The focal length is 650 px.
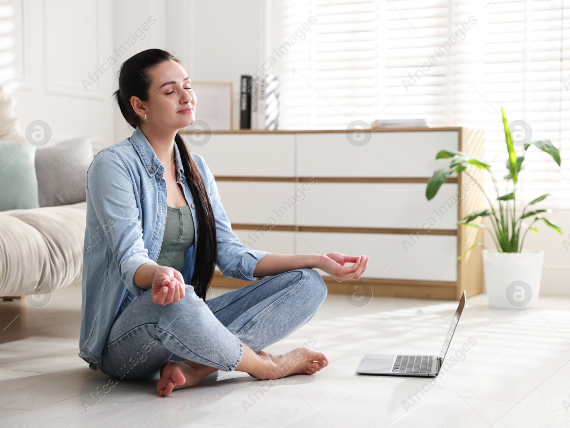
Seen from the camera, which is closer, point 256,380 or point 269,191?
point 256,380

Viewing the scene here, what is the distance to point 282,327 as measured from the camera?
5.35 ft

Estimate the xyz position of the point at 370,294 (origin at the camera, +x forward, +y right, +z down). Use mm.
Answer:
(3139, 414, 387)

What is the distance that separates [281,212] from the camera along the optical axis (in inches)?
128

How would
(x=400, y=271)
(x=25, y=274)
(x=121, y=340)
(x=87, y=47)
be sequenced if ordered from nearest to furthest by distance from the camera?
(x=121, y=340) → (x=25, y=274) → (x=400, y=271) → (x=87, y=47)

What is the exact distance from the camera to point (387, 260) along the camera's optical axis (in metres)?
3.12

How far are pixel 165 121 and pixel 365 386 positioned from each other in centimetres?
82

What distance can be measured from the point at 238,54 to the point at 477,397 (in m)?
2.76

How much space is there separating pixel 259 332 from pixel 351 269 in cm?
28

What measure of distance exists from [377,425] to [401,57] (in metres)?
2.60

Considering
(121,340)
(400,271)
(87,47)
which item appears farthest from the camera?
(87,47)

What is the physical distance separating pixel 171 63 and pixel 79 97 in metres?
2.21

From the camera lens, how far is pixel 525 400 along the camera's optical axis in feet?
4.88

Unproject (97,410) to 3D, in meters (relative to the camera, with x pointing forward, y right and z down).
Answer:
(1.40, -0.41, 0.43)

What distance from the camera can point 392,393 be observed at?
60.6 inches

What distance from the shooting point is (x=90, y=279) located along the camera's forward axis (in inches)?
62.5

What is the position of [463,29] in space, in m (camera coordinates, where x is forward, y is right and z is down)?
(3.43, 0.94, -0.97)

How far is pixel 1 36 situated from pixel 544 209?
103 inches

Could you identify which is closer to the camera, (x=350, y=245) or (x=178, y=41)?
(x=350, y=245)

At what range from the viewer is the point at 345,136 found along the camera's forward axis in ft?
10.4

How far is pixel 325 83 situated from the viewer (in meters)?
3.71

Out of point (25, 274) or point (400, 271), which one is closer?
point (25, 274)

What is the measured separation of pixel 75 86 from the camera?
359 centimetres
